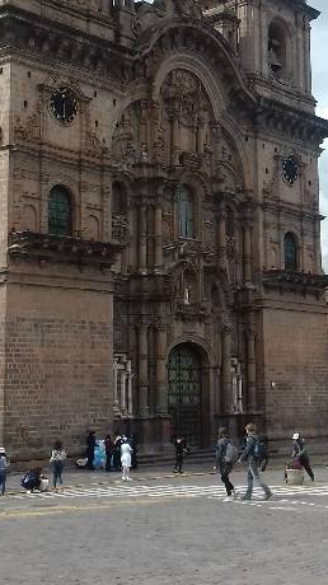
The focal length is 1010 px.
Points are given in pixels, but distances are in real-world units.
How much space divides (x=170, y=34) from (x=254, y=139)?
7.52 m

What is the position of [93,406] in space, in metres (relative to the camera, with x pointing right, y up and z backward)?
(-2.49, -4.00, -36.12)

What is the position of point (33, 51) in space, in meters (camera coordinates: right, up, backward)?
(-4.66, 8.59, -35.42)

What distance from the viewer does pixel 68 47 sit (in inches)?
1432

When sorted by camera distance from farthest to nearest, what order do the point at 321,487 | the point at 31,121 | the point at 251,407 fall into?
the point at 251,407 > the point at 31,121 > the point at 321,487

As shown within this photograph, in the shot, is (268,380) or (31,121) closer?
(31,121)

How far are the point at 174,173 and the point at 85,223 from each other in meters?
6.29

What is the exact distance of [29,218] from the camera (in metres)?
34.8

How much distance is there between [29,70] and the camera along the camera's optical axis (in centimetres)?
3536

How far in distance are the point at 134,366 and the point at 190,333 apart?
3.34 metres

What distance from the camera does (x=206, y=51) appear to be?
44334 mm

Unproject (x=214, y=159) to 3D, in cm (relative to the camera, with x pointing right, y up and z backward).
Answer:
(224, 591, -4447)

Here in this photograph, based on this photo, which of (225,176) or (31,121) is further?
(225,176)

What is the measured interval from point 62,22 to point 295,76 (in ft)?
57.9

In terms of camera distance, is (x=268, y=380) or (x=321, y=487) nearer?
(x=321, y=487)

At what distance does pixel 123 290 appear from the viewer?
39.9 metres

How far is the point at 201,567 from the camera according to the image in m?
14.7

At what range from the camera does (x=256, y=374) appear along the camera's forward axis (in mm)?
46007

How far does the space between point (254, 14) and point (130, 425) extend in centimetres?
2163

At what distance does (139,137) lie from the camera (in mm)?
41182

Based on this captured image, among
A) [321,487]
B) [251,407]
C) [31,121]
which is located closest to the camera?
[321,487]

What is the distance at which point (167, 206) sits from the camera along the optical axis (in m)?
41.6

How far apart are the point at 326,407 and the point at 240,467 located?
38.8 feet
